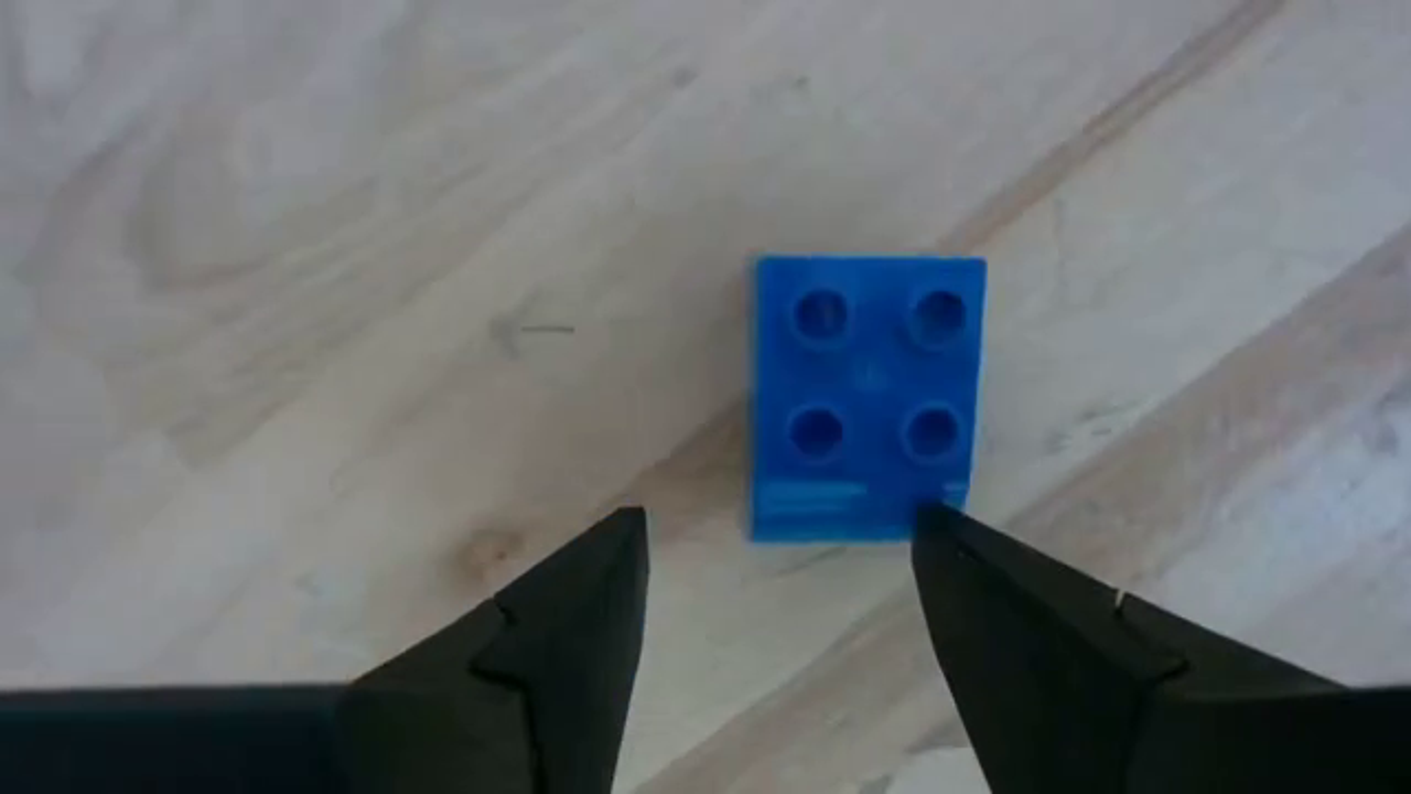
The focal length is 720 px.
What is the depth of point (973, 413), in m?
0.101
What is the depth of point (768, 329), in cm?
9.8
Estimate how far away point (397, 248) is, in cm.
11.1
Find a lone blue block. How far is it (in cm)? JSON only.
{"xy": [867, 395], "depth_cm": 10.0}
